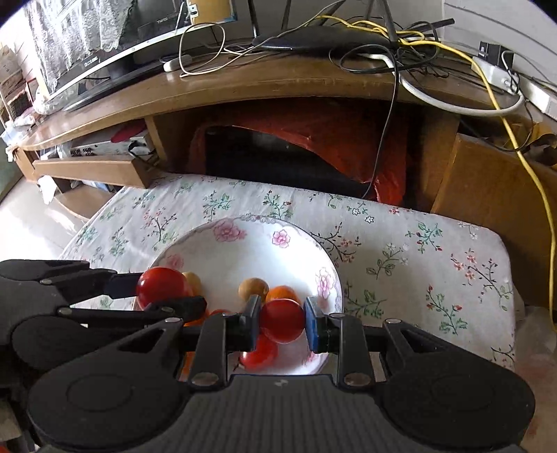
How far apart are the surface at [154, 172] and the smaller red round fruit at [282, 320] in real space, point to point? 36.7cm
